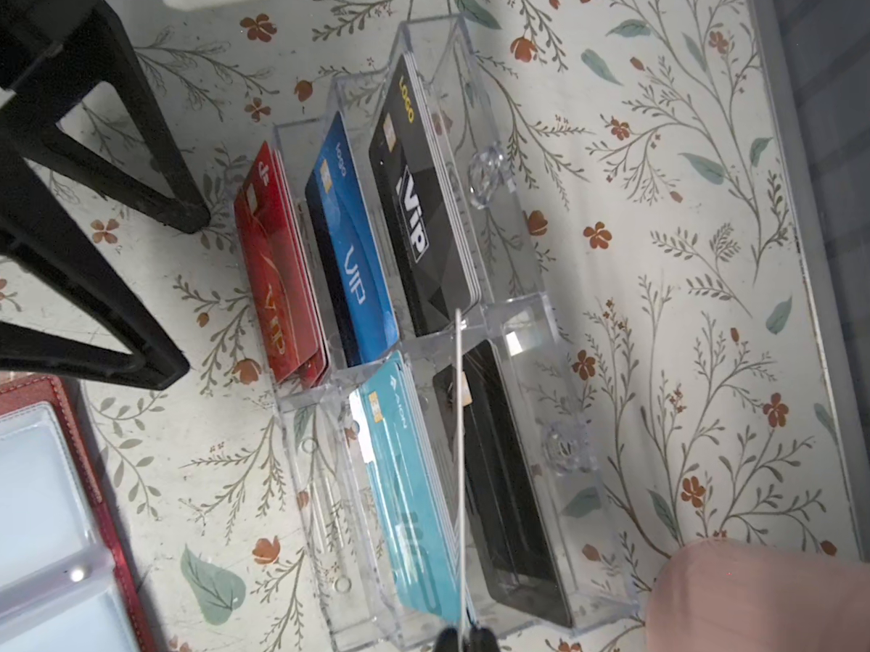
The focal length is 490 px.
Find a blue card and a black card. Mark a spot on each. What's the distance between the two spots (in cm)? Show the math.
Blue card: at (351, 267), depth ≈ 19.5 cm
Black card: at (438, 291), depth ≈ 17.4 cm
Difference across the image ≈ 3.8 cm
Depth difference = 19.5 − 17.4 = 2.1 cm
Distance = √(difference across the image² + depth difference²) = √(3.8² + 2.1²) = 4.3 cm
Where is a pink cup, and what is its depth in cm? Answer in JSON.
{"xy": [767, 623], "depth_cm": 18.9}
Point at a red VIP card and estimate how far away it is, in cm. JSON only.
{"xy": [288, 318], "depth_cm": 20.5}
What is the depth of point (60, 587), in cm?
19.1
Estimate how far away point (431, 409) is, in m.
0.172
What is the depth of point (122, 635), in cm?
19.5
